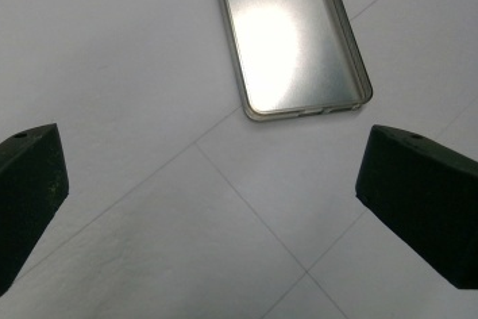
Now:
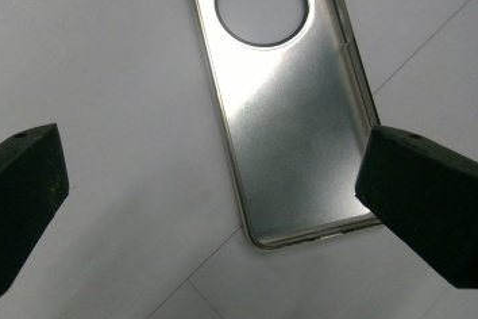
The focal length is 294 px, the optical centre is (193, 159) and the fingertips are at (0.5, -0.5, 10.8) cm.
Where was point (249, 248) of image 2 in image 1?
[247, 122]
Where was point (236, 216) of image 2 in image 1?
[238, 97]
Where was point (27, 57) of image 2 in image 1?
out of view
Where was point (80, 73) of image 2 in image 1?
out of view
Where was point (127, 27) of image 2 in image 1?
out of view
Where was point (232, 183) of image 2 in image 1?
[235, 71]
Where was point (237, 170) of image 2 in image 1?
[239, 59]
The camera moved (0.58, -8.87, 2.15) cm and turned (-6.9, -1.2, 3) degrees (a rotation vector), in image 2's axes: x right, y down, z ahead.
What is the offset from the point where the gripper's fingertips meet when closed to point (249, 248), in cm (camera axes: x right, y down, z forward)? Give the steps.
In image 1: (247, 122)
Lens distortion: small
With the camera's turn undone = (247, 122) rotated by (6.9, 1.2, -3) degrees = (252, 82)
Shift in y = 82 − 248 = -166 px
Pixels from centre = 82 − 159 = -77 px
Depth = (focal length × move down − pixels from centre × move ahead) / shift = (294 × (-8.87) − (-77) × 2.15) / (-166) = (-2607.78 − (-165.55)) / (-166) = -2442.23 / (-166) = 14.7 cm
Right of the camera = (x − centre x) × depth / focal length = (249 − 193) × 14.7 / 294 = 2.8 cm
Down from the camera = (y − centre y) × depth / focal length = (248 − 159) × 14.7 / 294 = 4.5 cm
From the fingertips = (right, down, depth) − fingertips = (2.8, 4.5, 14.7) − (0.5, -0.5, 10.8) = (2.3, 5.0, 3.9) cm
Between the fingers? no
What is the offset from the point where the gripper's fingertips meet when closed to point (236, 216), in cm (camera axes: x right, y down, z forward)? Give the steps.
In image 1: (238, 97)
Lens distortion: small
With the camera's turn undone = (238, 97) rotated by (6.9, 1.2, -3) degrees = (242, 56)
Shift in y = 56 − 216 = -160 px
Pixels from centre = 56 − 159 = -103 px
Depth = (focal length × move down − pixels from centre × move ahead) / shift = (294 × (-8.87) − (-103) × 2.15) / (-160) = (-2607.78 − (-221.45)) / (-160) = -2386.33 / (-160) = 14.9 cm
Right of the camera = (x − centre x) × depth / focal length = (236 − 193) × 14.9 / 294 = 2.2 cm
Down from the camera = (y − centre y) × depth / focal length = (216 − 159) × 14.9 / 294 = 2.9 cm
From the fingertips = (right, down, depth) − fingertips = (2.2, 2.9, 14.9) − (0.5, -0.5, 10.8) = (1.7, 3.4, 4.1) cm
Between the fingers? no
